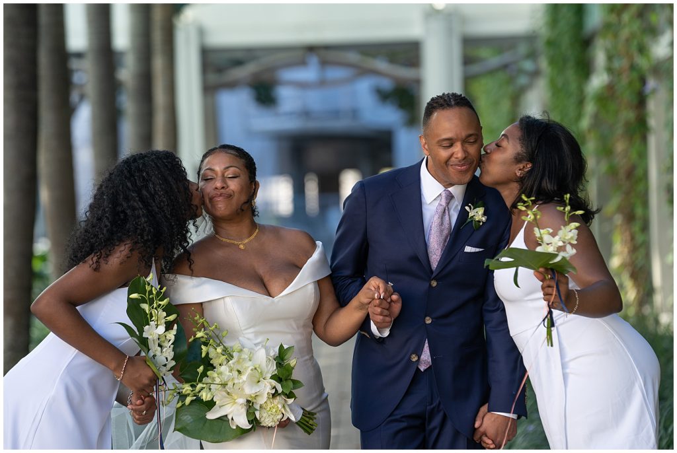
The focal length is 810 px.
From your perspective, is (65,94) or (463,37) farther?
(463,37)

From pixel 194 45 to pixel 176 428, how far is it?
1408 cm

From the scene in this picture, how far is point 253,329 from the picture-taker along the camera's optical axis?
3.26 m

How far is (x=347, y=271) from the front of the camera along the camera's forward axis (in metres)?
3.53

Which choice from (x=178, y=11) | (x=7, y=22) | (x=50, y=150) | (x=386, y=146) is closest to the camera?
(x=7, y=22)

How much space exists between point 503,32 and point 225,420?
1388 centimetres

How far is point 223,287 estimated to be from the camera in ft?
10.6

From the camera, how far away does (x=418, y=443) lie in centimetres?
345

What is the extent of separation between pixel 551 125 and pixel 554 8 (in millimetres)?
9979

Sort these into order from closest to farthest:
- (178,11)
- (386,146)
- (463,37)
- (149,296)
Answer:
(149,296)
(178,11)
(463,37)
(386,146)

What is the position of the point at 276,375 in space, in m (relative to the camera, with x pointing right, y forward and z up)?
(-0.23, 3.02, -0.55)

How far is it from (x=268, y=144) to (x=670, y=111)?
1260 inches

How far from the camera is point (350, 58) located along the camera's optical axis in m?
16.6

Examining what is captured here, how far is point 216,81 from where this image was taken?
17.2 m

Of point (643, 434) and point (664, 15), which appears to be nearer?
point (643, 434)

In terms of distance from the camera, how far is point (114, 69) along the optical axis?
30.1 feet

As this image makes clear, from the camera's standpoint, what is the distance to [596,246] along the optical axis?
318 cm

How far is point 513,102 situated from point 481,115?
7.82ft

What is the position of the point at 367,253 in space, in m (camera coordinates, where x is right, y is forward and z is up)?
(0.13, 3.60, -0.12)

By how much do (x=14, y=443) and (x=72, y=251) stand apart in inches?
28.9

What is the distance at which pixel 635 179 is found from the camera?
9.70m

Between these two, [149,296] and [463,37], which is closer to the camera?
[149,296]

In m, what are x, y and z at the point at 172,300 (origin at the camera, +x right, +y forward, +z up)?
(-0.66, 3.25, -0.30)
